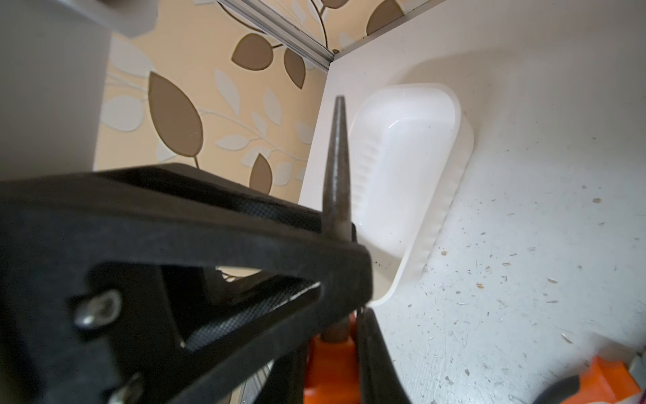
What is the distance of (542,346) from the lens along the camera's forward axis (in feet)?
0.607

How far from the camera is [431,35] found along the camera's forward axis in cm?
32.1

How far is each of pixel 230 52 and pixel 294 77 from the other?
6.16 inches

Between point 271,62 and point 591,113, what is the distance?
0.564m

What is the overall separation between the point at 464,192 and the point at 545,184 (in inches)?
2.61

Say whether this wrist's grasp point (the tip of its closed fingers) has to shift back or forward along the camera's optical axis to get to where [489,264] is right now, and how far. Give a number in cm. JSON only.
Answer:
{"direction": "forward", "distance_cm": 12.7}

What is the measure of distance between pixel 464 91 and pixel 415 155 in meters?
0.086

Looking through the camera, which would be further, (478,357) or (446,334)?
(446,334)

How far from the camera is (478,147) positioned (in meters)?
0.247

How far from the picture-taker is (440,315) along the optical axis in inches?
9.87

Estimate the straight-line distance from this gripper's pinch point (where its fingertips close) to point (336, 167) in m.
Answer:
0.064

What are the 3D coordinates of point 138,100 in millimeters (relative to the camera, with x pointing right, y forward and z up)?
(-368, 438, 176)

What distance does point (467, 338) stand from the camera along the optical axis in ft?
0.745

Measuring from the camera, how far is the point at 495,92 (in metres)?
0.243

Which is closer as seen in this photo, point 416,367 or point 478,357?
point 478,357

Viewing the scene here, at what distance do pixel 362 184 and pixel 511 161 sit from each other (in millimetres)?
191

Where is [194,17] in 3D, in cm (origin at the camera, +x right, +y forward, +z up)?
(-27.0, 45.7, 34.1)

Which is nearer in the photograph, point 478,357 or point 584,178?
point 584,178

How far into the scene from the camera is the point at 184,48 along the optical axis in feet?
1.508

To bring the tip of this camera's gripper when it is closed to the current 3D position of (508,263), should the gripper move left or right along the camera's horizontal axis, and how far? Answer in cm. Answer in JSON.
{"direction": "right", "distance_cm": 16.8}

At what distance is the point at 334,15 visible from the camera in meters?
0.465

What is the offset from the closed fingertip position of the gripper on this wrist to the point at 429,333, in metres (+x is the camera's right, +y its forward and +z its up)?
(0.114, 0.162, -0.094)

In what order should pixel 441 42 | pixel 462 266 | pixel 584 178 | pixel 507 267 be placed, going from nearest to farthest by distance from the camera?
pixel 584 178
pixel 507 267
pixel 462 266
pixel 441 42

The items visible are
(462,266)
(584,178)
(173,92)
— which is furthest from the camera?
(173,92)

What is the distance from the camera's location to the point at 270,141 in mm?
587

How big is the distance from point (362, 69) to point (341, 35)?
0.440 feet

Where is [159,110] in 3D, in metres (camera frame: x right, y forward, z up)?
(-0.343, 0.458, 0.165)
